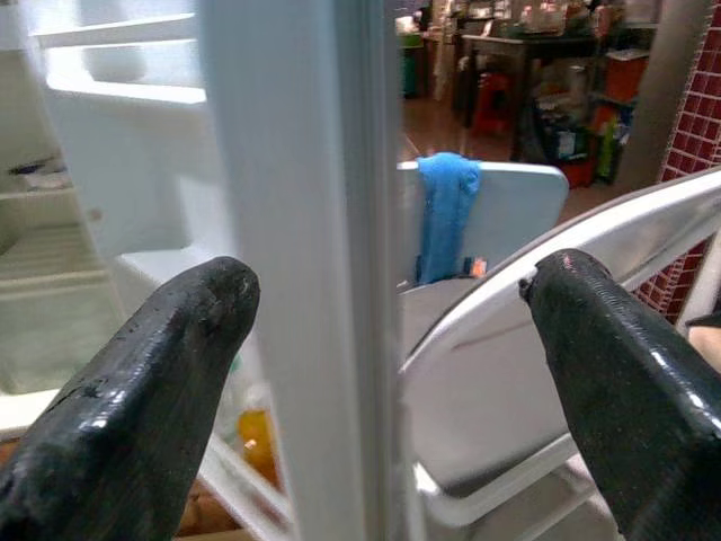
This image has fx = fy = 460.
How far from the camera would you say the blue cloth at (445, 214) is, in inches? 32.9
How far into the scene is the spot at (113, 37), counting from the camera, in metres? 0.367
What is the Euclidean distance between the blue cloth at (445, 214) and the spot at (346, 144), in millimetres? 557
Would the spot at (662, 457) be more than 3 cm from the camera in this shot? yep
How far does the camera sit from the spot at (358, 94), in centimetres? 28.8
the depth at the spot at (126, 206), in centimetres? 56.1
